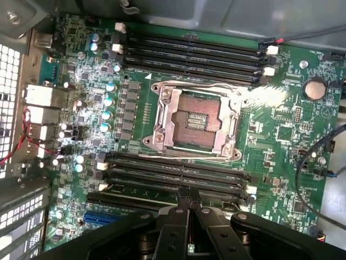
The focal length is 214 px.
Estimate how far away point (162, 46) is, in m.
0.215
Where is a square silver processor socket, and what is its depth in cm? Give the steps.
Pixel: (195, 120)
Opposite edges: (156, 118), (238, 122)
Size in the image = √((238 − 156)² + (122 − 118)²) = 82 px
Physical size ≈ 8.2 cm
Depth = focal length × physical size / size in the image = 214 × 8.2 / 82 = 21.4 cm
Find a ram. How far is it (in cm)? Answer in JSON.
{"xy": [151, 187], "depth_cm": 21.8}
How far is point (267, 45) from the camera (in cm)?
20.4
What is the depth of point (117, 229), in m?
0.089
